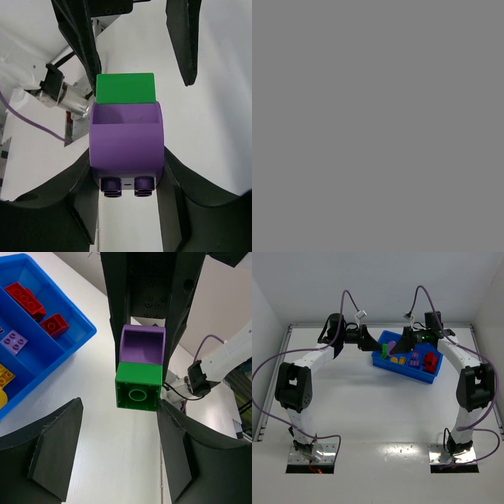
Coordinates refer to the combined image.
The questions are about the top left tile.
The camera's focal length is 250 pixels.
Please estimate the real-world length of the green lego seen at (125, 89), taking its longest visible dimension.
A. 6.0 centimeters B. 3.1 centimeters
B.
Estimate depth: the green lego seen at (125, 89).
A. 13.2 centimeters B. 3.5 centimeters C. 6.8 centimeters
A.
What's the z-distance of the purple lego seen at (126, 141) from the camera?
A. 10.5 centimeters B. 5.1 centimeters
A.
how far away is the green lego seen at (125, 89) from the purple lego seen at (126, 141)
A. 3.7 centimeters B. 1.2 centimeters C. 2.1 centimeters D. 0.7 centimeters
A.
